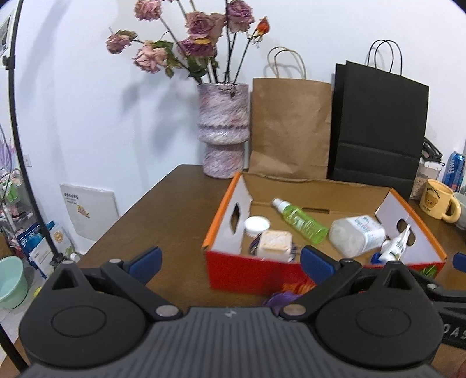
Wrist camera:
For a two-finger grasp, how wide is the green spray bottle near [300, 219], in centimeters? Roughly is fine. 3
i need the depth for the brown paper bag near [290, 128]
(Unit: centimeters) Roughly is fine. 51
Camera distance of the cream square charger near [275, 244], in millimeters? 278
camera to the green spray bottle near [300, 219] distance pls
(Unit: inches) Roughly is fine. 14
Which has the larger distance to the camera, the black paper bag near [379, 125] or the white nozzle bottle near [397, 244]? black paper bag
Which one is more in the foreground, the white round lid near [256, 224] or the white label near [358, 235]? white label
